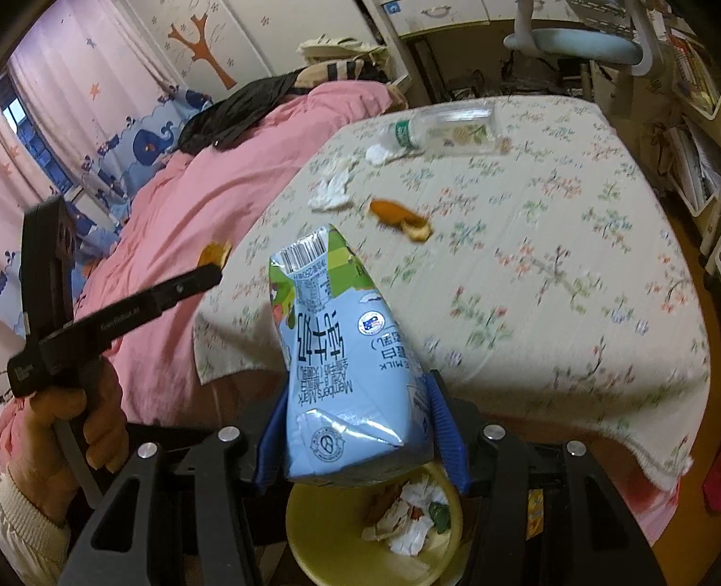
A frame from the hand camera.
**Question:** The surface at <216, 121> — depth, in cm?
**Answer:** approximately 99.2 centimetres

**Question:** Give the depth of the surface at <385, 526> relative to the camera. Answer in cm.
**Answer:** approximately 37.5 centimetres

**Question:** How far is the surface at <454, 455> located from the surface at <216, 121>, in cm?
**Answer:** approximately 139.1 centimetres

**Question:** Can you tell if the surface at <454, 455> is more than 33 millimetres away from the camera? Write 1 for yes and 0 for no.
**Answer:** 1

